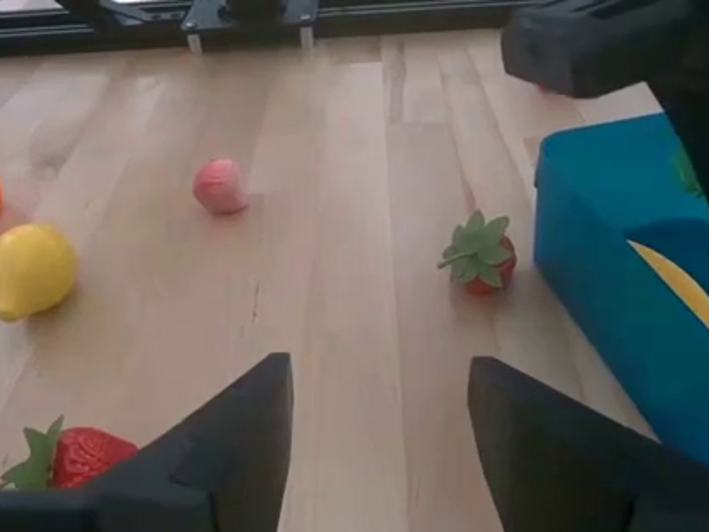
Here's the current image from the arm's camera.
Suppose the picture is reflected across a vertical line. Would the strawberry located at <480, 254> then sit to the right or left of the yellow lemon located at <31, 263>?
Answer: Left
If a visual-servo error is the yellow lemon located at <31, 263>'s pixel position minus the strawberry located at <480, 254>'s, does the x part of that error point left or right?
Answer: Left
